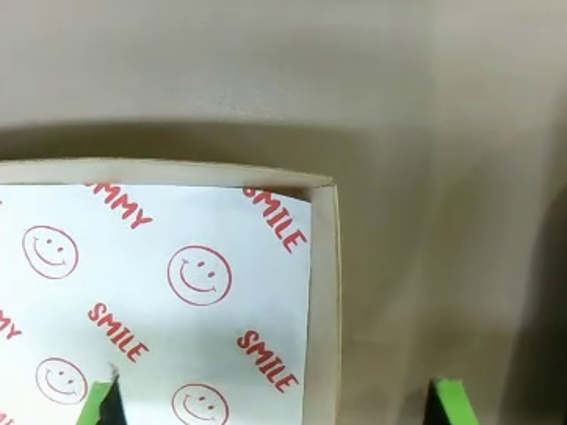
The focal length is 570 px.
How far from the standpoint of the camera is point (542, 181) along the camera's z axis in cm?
14.1

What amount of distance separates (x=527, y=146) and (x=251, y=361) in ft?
0.314

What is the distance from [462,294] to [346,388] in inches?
1.72

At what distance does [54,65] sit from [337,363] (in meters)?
0.112

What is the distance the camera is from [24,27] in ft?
0.466

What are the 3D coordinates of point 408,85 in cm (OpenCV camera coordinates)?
(3.1, -3.2, 13.8)

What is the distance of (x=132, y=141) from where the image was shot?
14.8 cm

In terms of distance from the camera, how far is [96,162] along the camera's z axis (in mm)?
136

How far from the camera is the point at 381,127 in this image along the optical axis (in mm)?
142

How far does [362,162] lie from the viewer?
144mm

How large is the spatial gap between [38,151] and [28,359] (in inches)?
2.62

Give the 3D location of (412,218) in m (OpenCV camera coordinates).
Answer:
(0.034, 0.001, 0.147)

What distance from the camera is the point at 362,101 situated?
14.0 cm

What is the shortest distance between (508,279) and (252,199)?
0.242 feet

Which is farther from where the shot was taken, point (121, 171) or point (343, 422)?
point (343, 422)

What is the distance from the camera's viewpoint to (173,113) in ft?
0.476

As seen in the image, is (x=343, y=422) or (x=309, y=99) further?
(x=343, y=422)

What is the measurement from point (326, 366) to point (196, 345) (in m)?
0.038

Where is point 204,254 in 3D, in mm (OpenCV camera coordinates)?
(-21, 11, 149)

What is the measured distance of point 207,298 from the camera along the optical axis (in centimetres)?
15.3
